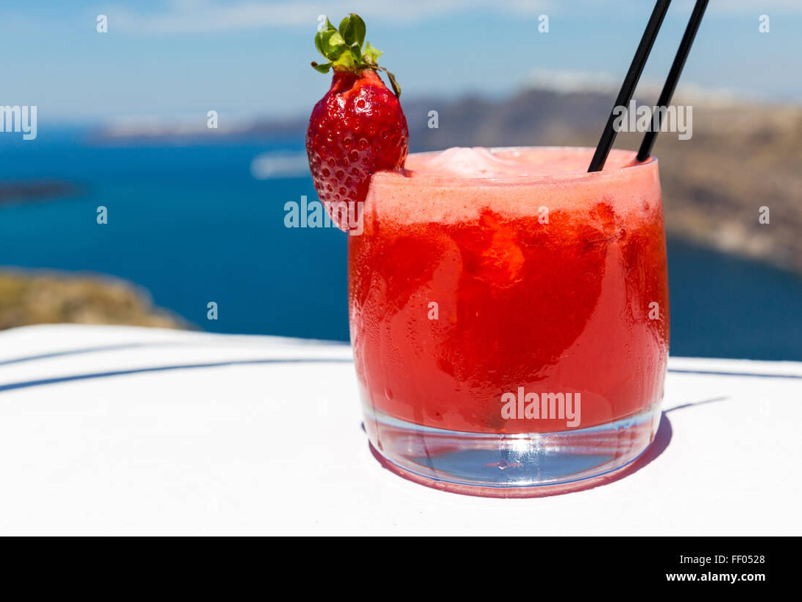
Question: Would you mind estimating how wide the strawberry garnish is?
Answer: Around 1.1 in

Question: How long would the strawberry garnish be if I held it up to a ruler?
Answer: Around 2.4 in

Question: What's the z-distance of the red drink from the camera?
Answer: Around 11.9 in

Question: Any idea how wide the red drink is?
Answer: Around 3.4 in

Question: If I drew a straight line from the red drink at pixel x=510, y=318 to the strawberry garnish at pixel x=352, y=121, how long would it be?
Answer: Around 2.7 in

